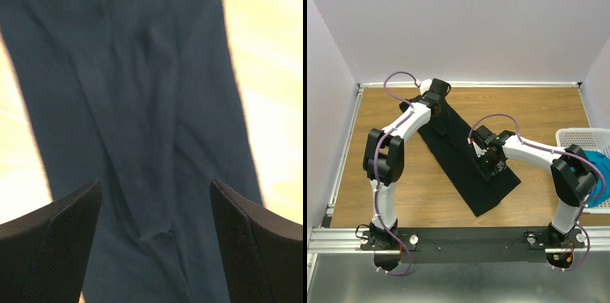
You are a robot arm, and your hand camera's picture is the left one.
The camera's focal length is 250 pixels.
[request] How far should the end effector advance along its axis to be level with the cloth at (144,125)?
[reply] 9.4 cm
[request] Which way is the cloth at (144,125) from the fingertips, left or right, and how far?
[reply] left 1.3 cm
